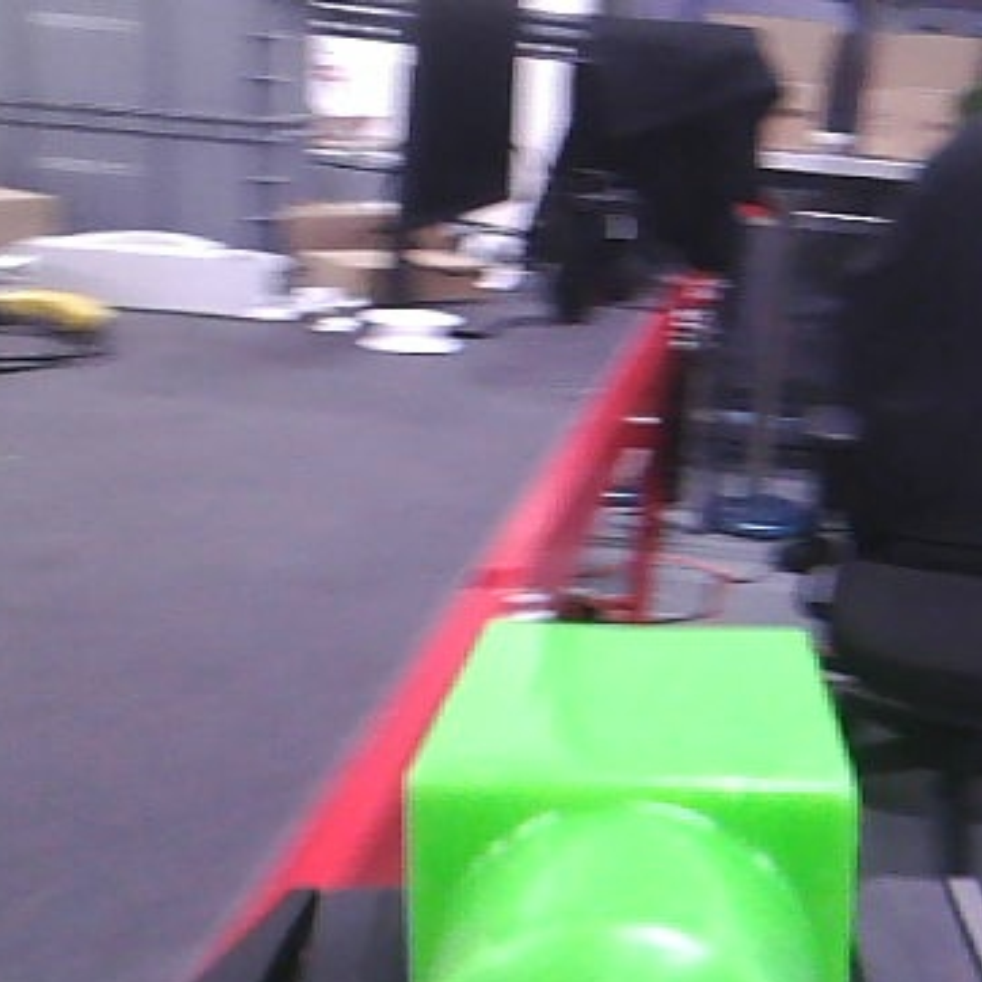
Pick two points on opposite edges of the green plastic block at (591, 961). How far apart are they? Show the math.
Physical size ≈ 3.0 cm
Endpoints: (410, 952), (846, 975)
Size in the image = √((846 − 410)² + (975 − 952)²) = 437 px
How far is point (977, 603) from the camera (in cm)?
201.2
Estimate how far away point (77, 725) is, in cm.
68.8
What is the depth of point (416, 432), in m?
1.300
